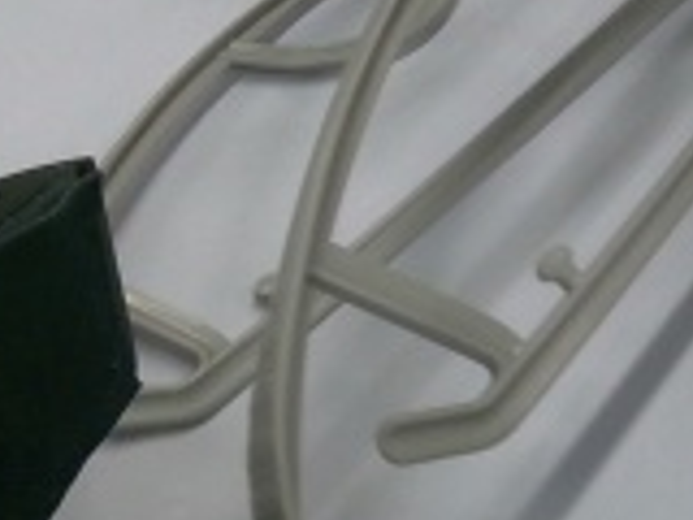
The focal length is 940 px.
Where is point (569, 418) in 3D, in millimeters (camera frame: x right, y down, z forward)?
(64, 46, 264)

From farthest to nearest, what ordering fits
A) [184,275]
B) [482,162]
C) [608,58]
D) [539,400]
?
[608,58]
[482,162]
[184,275]
[539,400]

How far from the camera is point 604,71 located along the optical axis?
343 mm

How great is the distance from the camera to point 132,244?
29.2cm

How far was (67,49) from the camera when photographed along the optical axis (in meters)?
0.335

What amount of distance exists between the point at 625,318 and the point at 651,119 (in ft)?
0.291

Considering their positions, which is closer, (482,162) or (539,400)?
(539,400)

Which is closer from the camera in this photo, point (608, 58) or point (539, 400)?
point (539, 400)

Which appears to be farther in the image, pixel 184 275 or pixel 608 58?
pixel 608 58

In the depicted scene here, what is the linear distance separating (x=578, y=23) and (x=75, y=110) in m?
0.184

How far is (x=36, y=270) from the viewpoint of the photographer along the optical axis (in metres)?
0.083

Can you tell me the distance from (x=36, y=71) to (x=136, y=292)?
3.77 inches

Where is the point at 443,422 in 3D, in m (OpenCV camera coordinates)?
(0.028, 0.045, 0.260)

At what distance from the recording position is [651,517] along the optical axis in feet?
0.811

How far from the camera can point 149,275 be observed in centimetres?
28.5

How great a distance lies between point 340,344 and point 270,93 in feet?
0.328

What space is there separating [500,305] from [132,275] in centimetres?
10.8

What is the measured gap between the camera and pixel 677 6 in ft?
1.203

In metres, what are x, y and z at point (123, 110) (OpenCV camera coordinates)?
(-0.070, -0.048, 0.321)

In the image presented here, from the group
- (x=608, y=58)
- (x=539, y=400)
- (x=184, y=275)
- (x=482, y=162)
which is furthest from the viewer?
(x=608, y=58)

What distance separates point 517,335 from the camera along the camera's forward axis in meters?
0.278

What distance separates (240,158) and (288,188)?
0.019 metres

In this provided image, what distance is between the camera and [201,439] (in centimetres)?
25.7
